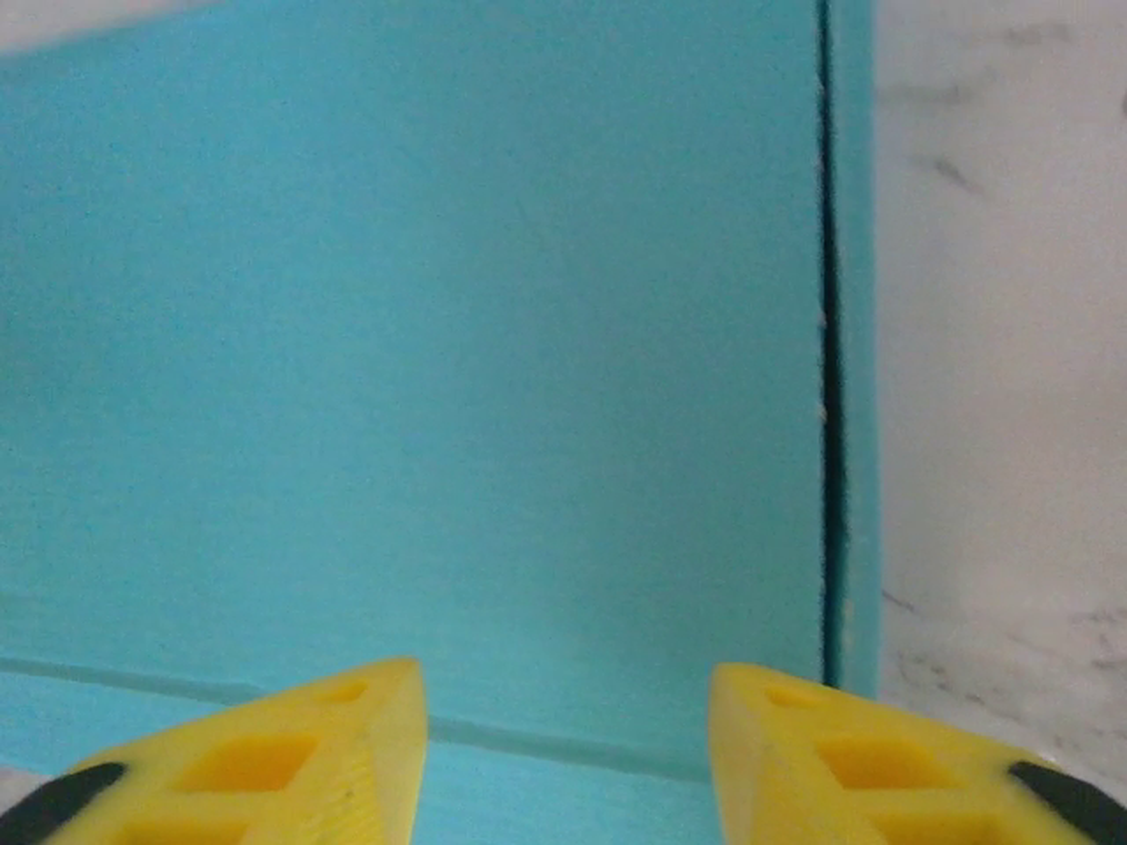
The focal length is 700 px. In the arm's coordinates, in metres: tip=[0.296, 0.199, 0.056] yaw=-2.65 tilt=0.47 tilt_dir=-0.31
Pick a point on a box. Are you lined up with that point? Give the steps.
Box: pixel (441, 354)
Going straight down, the gripper lands at: (643, 596)
Offset right in the image ≈ -0.042 m
Offset up in the image ≈ 0.046 m
Image right, in the arm's axes = (cos(yaw), sin(yaw)) = (cos(-2.65), sin(-2.65)) = (-0.882, -0.472)
Image up, in the arm's axes = (-sin(yaw), cos(yaw)) = (0.472, -0.882)
Move = offset right × image right + offset up × image up = -0.042 × (-0.882, -0.472) + 0.046 × (0.472, -0.882) = (0.059, -0.021) m
New position = tip + move = (0.296, 0.199) + (0.059, -0.021) = (0.355, 0.178) m
Distance to move = √(0.059² + (-0.021)²) = 0.063 m
Lined up (within 0.02 m)? 0.063 ≥ 0.02, so no
